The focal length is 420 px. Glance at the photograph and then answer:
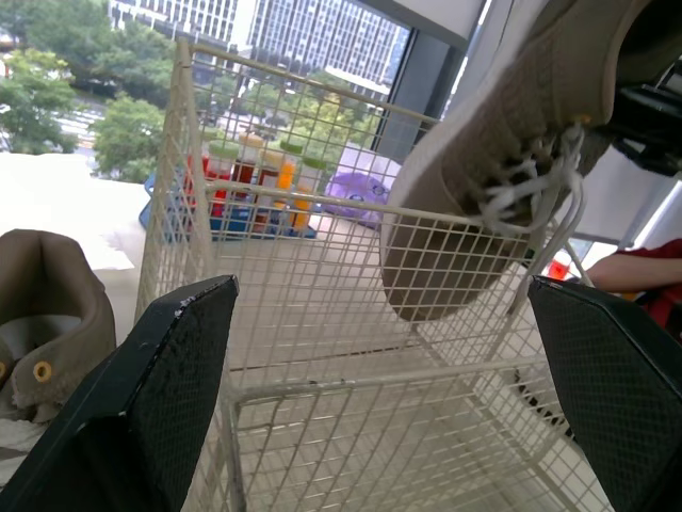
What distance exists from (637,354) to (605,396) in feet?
0.035

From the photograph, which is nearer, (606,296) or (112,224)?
(606,296)

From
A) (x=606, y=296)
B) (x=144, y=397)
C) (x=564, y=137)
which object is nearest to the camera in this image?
(x=144, y=397)

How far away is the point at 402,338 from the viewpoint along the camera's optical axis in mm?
398

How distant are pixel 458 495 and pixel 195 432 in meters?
0.262

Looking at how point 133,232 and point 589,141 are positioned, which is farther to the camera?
point 133,232

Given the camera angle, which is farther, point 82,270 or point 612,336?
point 82,270

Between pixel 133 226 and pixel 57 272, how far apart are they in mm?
203

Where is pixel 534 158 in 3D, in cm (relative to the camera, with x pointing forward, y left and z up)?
(22.5, -10.3, 5.2)

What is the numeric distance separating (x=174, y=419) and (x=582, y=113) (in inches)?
8.34

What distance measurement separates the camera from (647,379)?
0.063 metres

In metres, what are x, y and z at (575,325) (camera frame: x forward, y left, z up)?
(0.082, -0.046, -0.014)

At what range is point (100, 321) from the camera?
23.0cm

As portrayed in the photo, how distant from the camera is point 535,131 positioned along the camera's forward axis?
0.211 metres

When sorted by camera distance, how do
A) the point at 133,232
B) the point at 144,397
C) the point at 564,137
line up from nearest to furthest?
the point at 144,397 → the point at 564,137 → the point at 133,232

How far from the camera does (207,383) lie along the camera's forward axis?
80 millimetres

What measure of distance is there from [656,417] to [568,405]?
2.3 centimetres

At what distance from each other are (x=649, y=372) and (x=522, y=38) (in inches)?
7.39

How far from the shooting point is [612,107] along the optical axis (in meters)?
0.190

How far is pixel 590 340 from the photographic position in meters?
0.077

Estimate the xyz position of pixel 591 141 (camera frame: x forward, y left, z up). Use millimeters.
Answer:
(223, -133, 61)

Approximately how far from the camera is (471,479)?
29.5 centimetres

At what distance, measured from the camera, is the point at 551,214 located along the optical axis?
0.780 feet
